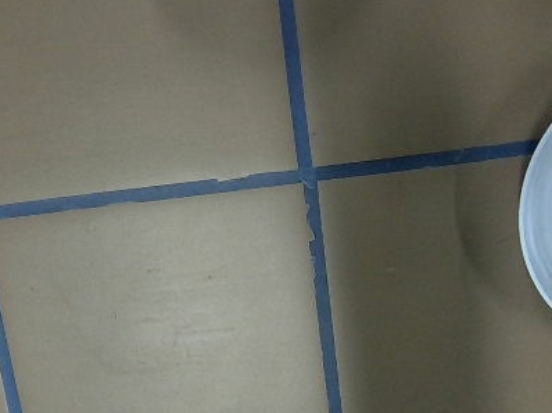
* **distance camera to the spot at (82,333):** 0.470 meters.
* **distance camera to the spot at (336,269):** 0.455 meters.
* **distance camera to the spot at (409,250):** 0.451 meters.
* **distance camera to the spot at (445,63):** 0.432 meters.
* **distance camera to the spot at (286,32):** 0.434 meters.
* **distance camera to the spot at (171,343):** 0.468 meters.
* **lens-to-spot at (432,68) distance:** 0.433 meters.
* **distance the spot at (445,63) to the spot at (432,68):** 0.010 meters.
